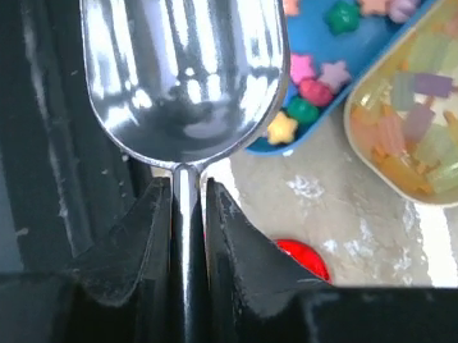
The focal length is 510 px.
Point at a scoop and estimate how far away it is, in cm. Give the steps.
Pixel: (187, 51)
Endpoints: (106, 130), (279, 103)
Span in pixels = √((279 - 106)² + (130 - 103)²) = 175 px
Real span ≈ 4.8 cm
Distance = focal length · real span / span in pixels = 510 · 4.8 / 175 = 14.0 cm
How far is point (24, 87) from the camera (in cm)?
42.0
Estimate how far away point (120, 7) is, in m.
0.143
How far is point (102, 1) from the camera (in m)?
0.145
